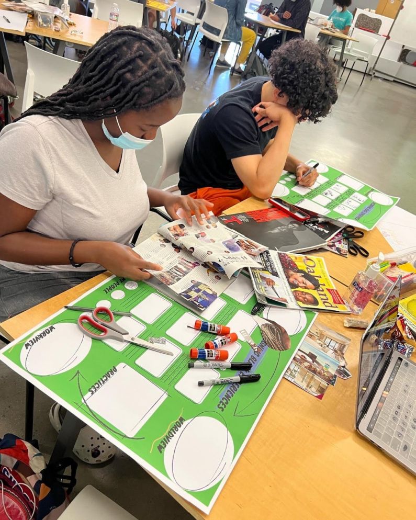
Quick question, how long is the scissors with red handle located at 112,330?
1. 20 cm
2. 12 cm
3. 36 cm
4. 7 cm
1
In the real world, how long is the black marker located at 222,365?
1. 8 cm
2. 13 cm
2
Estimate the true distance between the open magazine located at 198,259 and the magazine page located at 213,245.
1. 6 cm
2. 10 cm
1
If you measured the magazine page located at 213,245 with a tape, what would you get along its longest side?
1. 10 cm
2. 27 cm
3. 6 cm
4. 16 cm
2
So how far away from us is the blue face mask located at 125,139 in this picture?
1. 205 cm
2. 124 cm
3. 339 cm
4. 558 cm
2
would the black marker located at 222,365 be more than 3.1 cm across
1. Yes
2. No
2
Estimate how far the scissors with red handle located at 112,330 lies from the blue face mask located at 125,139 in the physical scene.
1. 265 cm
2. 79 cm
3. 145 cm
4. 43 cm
4
